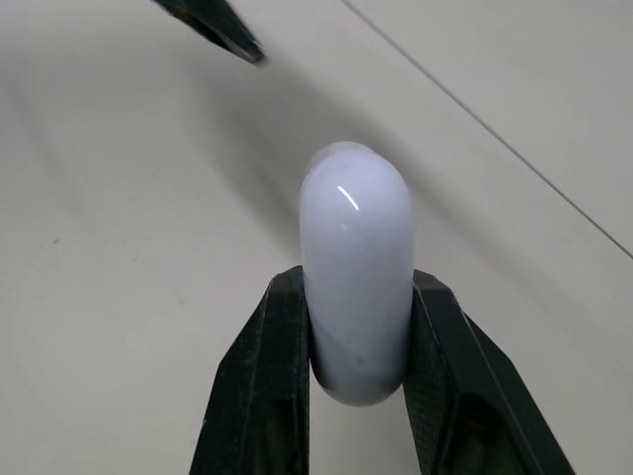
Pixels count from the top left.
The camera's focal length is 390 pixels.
> I'd like to know which is nearer the camera: the white earbud case seen at (x=355, y=268) or pixel (x=67, y=203). Return JSON.
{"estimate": "white earbud case seen at (x=355, y=268)"}
> I'd like to know which is nearer the camera: pixel (x=454, y=427) or pixel (x=521, y=133). Return JSON.
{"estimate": "pixel (x=454, y=427)"}
> Guess how far pixel (x=369, y=125) is from the lens. Use metres. Return JSON.
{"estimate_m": 0.248}
> depth from camera for pixel (x=590, y=252)
Use metres. Return JSON.
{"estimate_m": 0.214}
> distance from camera to pixel (x=449, y=153), in metres? Return JSON.
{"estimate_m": 0.242}
> Estimate the true distance between pixel (x=372, y=103) and the white earbud case seen at (x=355, y=268). Use metres. Return JSON.
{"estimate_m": 0.215}
> How far does pixel (x=372, y=103) lie from the point of view of this shot, in metres? Return JSON.
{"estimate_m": 0.258}
